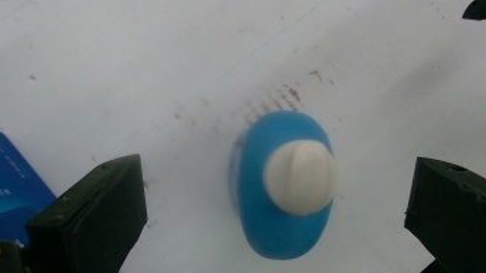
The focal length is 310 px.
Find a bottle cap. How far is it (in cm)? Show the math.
Position in the image: (300, 176)
Edges: (298, 140), (298, 214)
Size in the image = 214 - 140 = 74 px
Actual size: about 3.1 cm
Distance from the camera = focal length * actual size / size in the image = 310 * 3.1 / 74 = 13.0 cm
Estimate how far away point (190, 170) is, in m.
0.311
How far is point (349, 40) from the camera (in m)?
0.332
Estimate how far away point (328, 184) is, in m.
0.128
